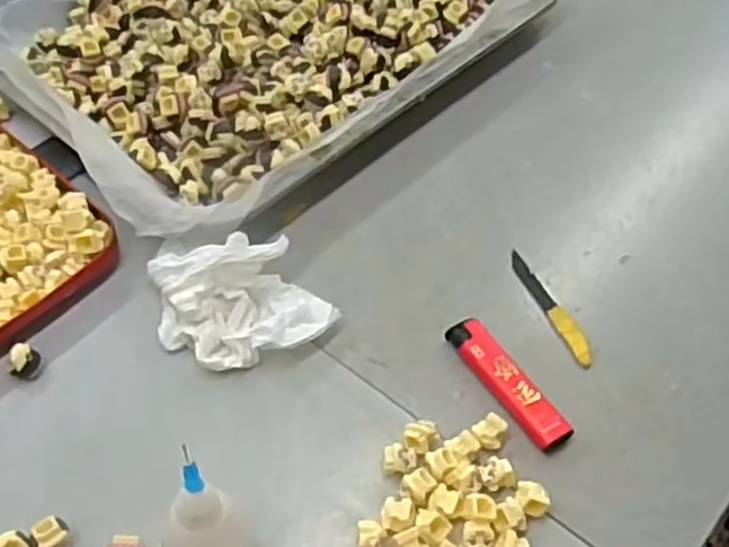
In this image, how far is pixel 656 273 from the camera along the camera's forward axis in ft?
1.491

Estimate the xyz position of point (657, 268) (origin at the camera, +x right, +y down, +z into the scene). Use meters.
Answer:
(0.165, -0.001, 0.457)

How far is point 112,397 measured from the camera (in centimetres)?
37.9

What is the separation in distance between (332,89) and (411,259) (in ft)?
0.403

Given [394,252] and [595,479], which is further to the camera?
[394,252]

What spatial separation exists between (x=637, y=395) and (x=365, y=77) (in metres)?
0.253

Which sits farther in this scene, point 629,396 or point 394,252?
point 394,252

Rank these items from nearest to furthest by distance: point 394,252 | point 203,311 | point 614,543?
1. point 614,543
2. point 203,311
3. point 394,252

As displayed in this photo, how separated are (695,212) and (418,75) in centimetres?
18.9

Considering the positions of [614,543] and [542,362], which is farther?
[542,362]

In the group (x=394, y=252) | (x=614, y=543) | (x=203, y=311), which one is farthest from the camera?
(x=394, y=252)

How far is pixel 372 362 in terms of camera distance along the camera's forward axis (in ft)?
1.321

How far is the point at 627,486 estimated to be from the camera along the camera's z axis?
1.211 feet

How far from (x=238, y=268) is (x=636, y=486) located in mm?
220

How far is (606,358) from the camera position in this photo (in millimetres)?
415

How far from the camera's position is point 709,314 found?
43.7 cm

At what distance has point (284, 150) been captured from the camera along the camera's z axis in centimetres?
46.8

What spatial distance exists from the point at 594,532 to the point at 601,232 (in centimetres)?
18.7

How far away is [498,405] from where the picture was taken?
15.50 inches

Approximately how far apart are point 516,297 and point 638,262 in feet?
0.255

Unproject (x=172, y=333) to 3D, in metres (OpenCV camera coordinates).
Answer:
(-0.099, 0.032, 0.396)

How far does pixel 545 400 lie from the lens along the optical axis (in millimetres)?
385

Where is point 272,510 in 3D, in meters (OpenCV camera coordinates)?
(-0.043, 0.110, 0.350)
